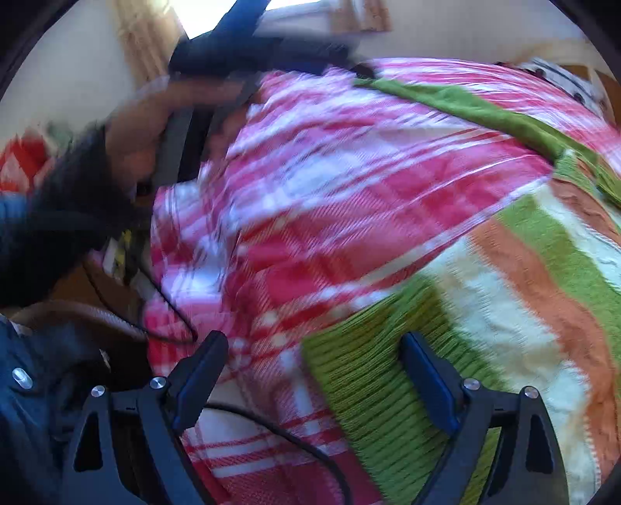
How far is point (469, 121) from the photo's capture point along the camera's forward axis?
21.4cm

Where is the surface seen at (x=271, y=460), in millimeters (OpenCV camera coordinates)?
(-25, 114, 105)

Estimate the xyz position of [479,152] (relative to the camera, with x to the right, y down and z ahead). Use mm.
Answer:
(166, -114, 174)

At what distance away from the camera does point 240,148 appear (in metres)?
0.30

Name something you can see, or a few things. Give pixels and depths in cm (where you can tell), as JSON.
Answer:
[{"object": "ribbed hem", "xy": [372, 388], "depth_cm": 10.1}, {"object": "cable", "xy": [295, 438]}]

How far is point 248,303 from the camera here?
0.16 metres

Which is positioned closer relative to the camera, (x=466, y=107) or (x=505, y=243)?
(x=505, y=243)

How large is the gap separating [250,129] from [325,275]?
334 millimetres

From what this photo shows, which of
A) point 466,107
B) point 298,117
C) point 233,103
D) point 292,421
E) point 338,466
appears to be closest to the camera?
point 338,466

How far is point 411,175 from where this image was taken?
6.83 inches

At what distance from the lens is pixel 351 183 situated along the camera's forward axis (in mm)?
187

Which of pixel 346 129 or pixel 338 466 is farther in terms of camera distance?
pixel 346 129

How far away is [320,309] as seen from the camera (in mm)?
137

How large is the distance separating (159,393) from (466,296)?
0.14 metres

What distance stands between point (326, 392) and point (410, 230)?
0.364ft

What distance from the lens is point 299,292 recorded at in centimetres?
14.8

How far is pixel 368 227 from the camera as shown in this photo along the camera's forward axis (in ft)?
0.52

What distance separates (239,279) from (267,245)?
35mm
